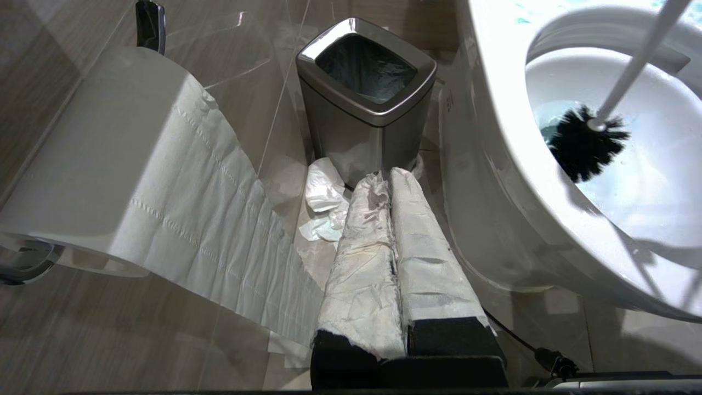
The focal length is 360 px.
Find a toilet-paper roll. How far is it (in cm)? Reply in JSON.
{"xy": [110, 164], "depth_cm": 16.0}
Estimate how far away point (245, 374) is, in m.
0.584
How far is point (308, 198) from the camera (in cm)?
84.2
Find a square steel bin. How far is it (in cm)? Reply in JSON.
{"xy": [366, 103], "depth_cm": 60.1}
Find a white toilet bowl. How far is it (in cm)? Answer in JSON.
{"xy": [493, 180], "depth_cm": 45.2}
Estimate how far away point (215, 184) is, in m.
0.226
